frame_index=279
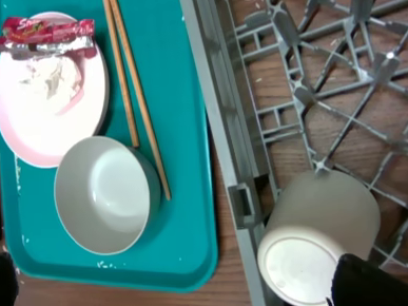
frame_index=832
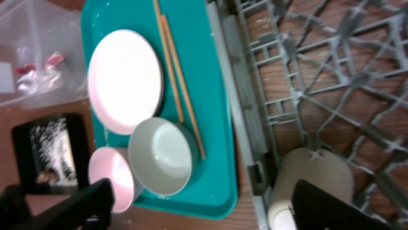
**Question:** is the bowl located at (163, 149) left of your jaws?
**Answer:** yes

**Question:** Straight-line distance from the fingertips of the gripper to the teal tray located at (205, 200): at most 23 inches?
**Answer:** yes

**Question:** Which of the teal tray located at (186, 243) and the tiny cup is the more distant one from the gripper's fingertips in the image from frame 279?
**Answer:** the teal tray

